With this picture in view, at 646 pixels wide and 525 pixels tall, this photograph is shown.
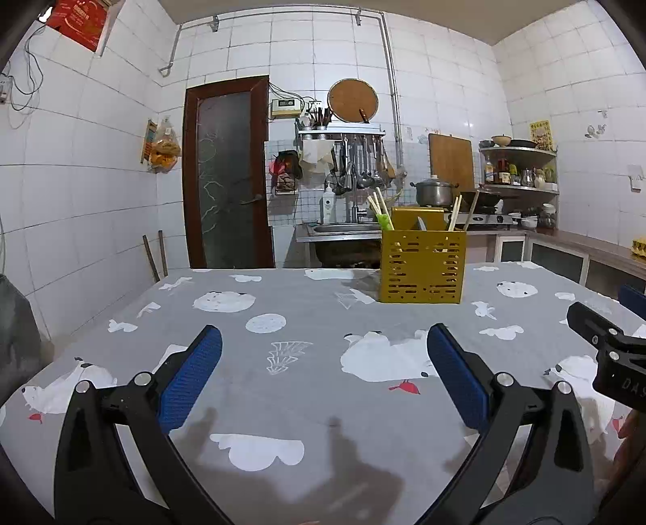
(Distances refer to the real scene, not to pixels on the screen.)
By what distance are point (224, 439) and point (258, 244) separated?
161.1cm

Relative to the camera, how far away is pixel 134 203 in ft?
4.071

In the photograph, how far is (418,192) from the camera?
1.429 meters

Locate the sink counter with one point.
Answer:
(343, 232)

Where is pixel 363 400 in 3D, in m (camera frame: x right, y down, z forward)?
(0.038, 0.133, 0.204)

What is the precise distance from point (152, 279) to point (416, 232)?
171.6 centimetres

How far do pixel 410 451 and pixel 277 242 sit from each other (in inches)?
64.26

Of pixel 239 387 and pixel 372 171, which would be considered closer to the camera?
pixel 239 387

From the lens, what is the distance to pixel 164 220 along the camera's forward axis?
1.577 metres

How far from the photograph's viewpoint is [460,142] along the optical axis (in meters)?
1.650

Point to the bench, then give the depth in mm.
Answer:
(283,388), 224 mm

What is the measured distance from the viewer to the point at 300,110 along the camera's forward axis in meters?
1.482

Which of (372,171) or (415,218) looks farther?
(372,171)

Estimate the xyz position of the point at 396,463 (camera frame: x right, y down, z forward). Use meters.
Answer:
(0.054, 0.151, 0.130)

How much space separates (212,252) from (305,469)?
5.811 feet

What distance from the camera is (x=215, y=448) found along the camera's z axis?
14.2cm

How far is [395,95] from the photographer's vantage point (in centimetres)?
153.5

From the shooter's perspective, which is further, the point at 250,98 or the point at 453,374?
the point at 250,98

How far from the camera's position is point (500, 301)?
37.1 centimetres
